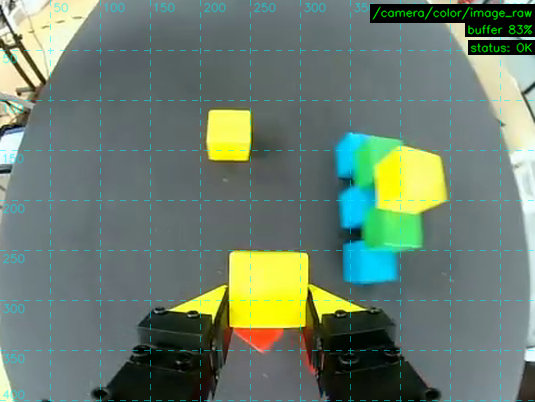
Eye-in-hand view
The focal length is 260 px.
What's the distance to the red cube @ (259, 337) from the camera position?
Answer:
Approximately 14.6 centimetres
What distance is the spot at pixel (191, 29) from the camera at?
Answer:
Approximately 24.8 centimetres
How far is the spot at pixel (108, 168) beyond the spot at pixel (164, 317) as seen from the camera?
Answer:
Approximately 10.6 centimetres
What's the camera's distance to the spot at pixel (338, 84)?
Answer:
Approximately 24.7 centimetres
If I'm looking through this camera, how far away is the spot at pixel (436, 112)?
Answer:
Approximately 26.1 centimetres
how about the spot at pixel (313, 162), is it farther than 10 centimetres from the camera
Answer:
Yes
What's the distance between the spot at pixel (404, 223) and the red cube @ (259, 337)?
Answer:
Approximately 11.6 centimetres
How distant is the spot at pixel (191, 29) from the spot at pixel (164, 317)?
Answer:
Approximately 29.9 centimetres
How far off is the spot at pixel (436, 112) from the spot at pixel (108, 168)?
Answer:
Approximately 36.2 centimetres
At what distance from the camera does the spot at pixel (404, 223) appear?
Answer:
Approximately 14.9 centimetres
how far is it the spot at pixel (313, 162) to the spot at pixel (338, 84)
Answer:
Approximately 10.1 centimetres
